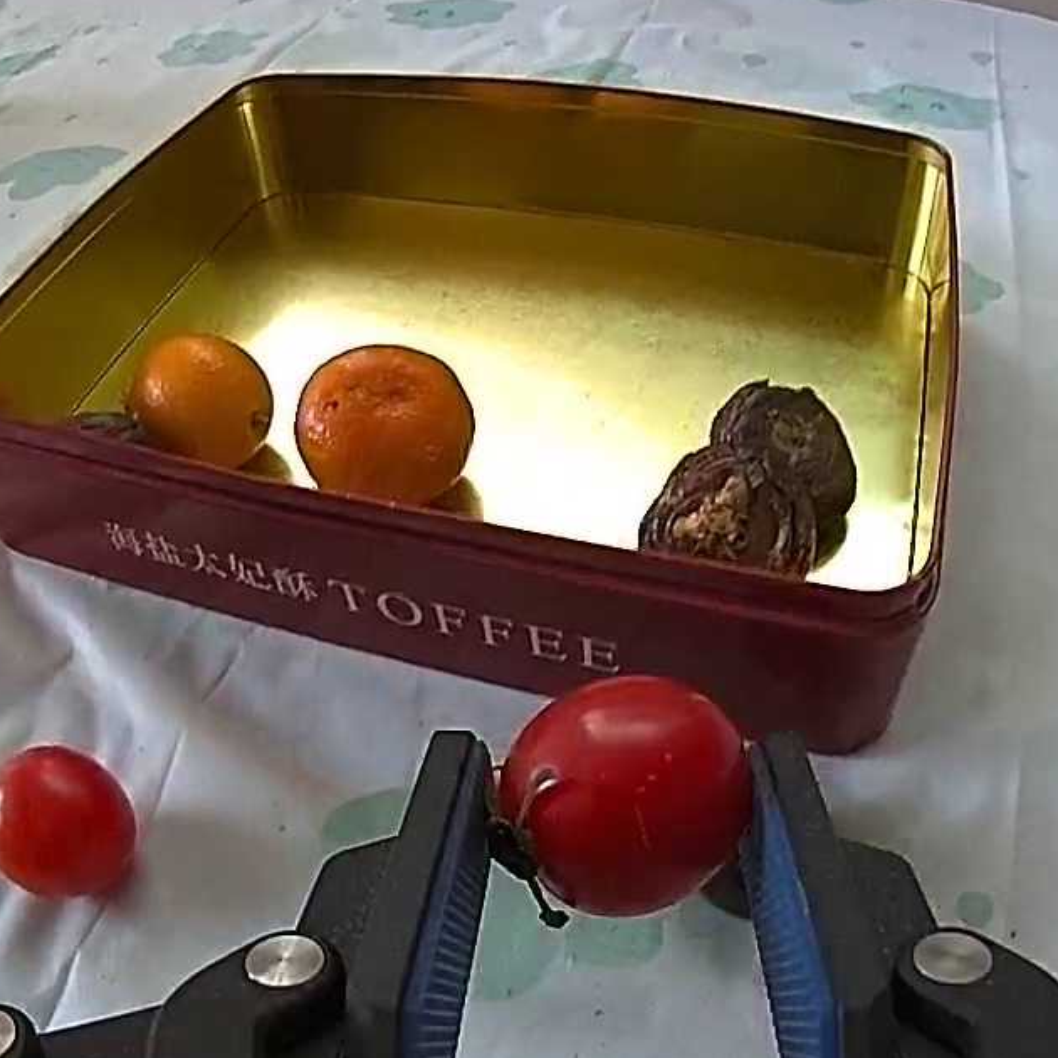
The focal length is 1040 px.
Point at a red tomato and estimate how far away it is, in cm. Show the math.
Position in the image: (627, 790)
Endpoints: (515, 849), (745, 738)
Apparent size = sqrt((745 - 515)^2 + (849 - 738)^2) = 255 px
Physical size: about 2.8 cm
Distance from the camera = focal length * physical size / apparent size = 1040 * 2.8 / 255 = 11.4 cm
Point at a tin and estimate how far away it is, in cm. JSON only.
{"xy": [549, 635], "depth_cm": 19.9}
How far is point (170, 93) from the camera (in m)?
0.435
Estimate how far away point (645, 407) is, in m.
0.277
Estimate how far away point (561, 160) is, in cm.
32.6
